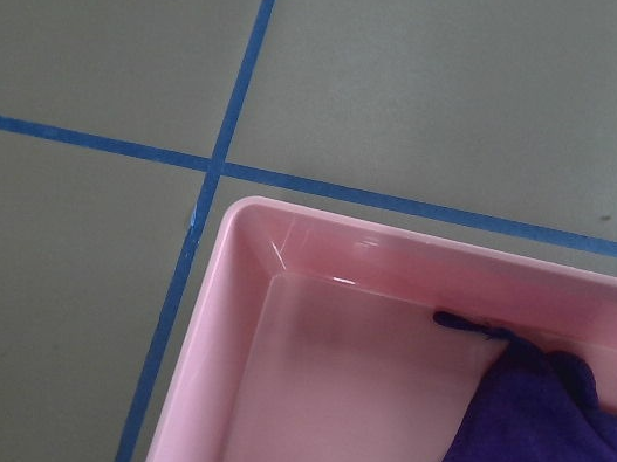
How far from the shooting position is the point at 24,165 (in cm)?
38.4

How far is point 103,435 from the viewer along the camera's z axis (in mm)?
325

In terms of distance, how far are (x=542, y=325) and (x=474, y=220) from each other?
7.9cm

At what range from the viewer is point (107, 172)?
378 millimetres

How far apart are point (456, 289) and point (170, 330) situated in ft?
0.580

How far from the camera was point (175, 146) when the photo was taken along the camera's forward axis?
0.381 metres

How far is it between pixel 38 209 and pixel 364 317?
9.05 inches

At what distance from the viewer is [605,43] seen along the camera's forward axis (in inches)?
15.13

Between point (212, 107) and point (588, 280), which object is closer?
point (588, 280)

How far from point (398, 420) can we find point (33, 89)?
0.341 metres

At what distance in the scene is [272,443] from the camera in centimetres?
31.4

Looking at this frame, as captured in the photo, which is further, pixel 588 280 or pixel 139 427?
pixel 139 427

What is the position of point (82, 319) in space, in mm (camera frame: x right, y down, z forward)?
(-143, 56, 348)

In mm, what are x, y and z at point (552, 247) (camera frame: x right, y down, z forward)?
(157, 11, 342)

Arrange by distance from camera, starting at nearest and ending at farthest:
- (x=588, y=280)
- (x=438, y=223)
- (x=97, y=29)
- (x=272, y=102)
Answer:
(x=588, y=280) → (x=438, y=223) → (x=272, y=102) → (x=97, y=29)

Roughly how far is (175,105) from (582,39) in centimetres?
29.7

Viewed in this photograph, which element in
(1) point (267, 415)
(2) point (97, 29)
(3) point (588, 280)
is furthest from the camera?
(2) point (97, 29)

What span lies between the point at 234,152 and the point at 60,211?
123 mm

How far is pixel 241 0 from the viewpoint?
414mm

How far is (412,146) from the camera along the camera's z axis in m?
0.369

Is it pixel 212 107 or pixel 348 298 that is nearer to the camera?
pixel 348 298

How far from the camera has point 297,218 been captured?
0.255 m

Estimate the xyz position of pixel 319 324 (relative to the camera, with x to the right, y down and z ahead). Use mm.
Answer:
(7, 58, 333)
